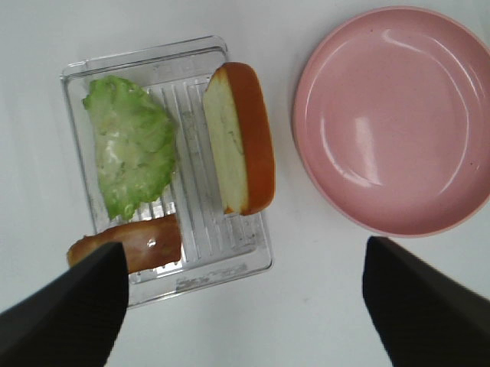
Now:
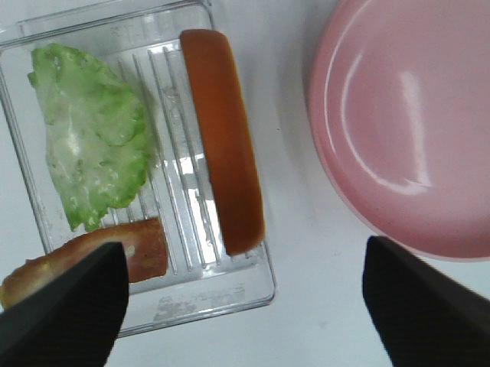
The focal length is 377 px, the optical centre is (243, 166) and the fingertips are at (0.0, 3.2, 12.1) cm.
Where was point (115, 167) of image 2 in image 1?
[148, 169]
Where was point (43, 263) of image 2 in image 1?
[93, 240]
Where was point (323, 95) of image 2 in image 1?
[304, 117]
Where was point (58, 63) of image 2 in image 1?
[114, 89]
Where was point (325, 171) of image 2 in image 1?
[308, 173]
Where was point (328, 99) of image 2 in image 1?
[308, 121]
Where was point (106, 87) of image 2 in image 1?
[145, 108]
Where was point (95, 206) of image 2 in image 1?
[131, 199]
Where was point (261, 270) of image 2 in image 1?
[259, 252]
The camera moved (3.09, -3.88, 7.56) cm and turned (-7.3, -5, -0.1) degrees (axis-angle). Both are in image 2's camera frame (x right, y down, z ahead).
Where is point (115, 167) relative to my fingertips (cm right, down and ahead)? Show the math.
Same point in image 1: (148, 169)
Lens distortion: small
Without the rotation = (148, 169) rotated by (7.3, 5, 0.1) degrees = (182, 121)
Shift in x = 182 - 115 = 67 px
Pixels from centre = 182 - 243 = -61 px
Depth = (focal length · move right - pixels from centre · move ahead) / shift = (377 · 3.09 - (-61) · 7.56) / 67 = (1164.93 - (-461.16)) / 67 = 1626.09 / 67 = 24.3 cm
Right of the camera = (x - centre x) · depth / focal length = (115 - 243) · 24.3 / 377 = -8.3 cm
Down from the camera = (y - centre y) · depth / focal length = (167 - 166) · 24.3 / 377 = 0.1 cm
Offset = (right, down, depth) - fingertips = (-8.3, 0.1, 24.3) - (0.0, 3.2, 12.1) = (-8.3, -3.1, 12.2) cm
Would the fingertips close on that exact spot? no
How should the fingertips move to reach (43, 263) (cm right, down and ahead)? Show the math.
Same point in image 1: (93, 240)
Lens distortion: small
Without the rotation = (93, 240) rotated by (7.3, 5, 0.1) degrees = (132, 189)
Shift in x = 132 - 43 = 89 px
Pixels from centre = 132 - 243 = -111 px
Depth = (focal length · move right - pixels from centre · move ahead) / shift = (377 · 3.09 - (-111) · 7.56) / 89 = (1164.93 - (-839.16)) / 89 = 2004.09 / 89 = 22.5 cm
Right of the camera ≈ -11.8 cm
Down from the camera ≈ 5.7 cm
Offset = (right, down, depth) - fingertips = (-11.8, 5.7, 22.5) - (0.0, 3.2, 12.1) = (-11.8, 2.5, 10.4) cm
Would the fingertips close on that exact spot? no
